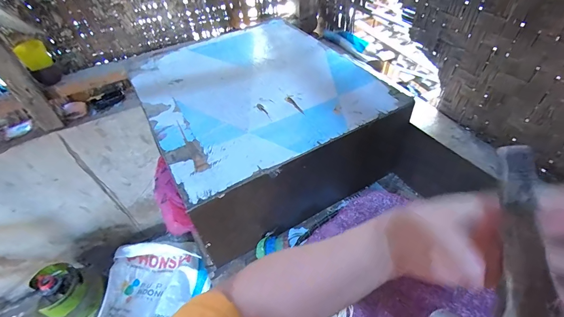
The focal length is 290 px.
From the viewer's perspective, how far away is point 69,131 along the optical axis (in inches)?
38.28

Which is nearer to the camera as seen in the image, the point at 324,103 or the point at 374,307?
the point at 374,307

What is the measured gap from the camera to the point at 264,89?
71.0 cm

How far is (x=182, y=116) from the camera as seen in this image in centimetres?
64.6

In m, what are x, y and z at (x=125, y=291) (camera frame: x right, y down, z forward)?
(-0.701, 0.595, 1.306)

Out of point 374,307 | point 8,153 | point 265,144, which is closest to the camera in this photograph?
point 374,307

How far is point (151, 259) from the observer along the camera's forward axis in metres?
1.406

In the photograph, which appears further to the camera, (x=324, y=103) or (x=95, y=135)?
(x=95, y=135)

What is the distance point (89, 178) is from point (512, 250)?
4.426 ft

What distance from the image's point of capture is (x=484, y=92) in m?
0.696

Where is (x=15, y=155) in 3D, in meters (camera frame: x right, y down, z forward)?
(-0.880, -0.008, 0.963)

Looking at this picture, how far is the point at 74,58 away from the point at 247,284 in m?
1.065

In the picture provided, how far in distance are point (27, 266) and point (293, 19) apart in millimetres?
1530

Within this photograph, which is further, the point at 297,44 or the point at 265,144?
the point at 297,44

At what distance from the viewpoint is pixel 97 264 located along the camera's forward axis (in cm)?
142.9

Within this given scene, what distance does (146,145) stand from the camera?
116.5 cm

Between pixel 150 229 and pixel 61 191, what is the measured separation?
0.474 meters

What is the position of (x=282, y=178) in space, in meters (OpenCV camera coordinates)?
(0.000, 0.038, 0.551)

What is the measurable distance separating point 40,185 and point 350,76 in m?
1.159

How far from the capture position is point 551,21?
1.718ft

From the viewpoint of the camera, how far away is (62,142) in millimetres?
1007

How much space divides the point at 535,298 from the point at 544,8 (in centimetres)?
58.6

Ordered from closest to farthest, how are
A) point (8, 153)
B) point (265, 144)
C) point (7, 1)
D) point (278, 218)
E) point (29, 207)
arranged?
point (265, 144), point (278, 218), point (7, 1), point (8, 153), point (29, 207)
